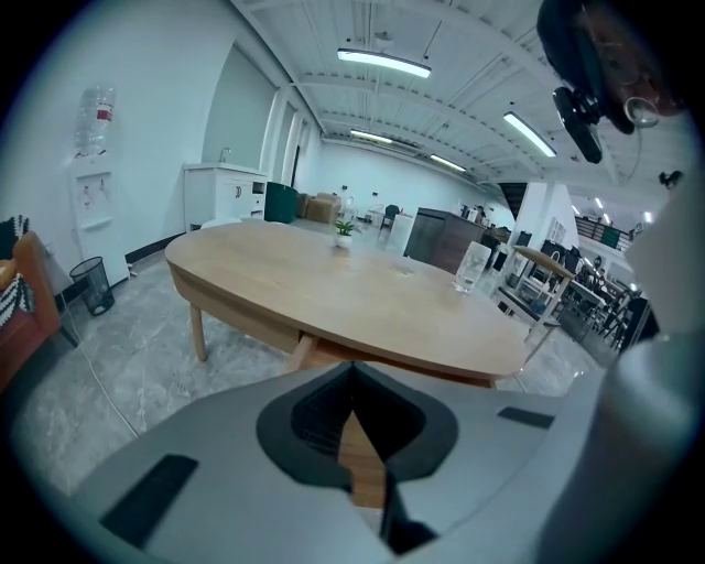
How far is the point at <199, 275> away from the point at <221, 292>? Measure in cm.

Estimated: 7 cm.

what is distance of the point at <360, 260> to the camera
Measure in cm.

Close to 47 cm.

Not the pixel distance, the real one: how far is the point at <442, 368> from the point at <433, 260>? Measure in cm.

Somewhere around 151 cm.

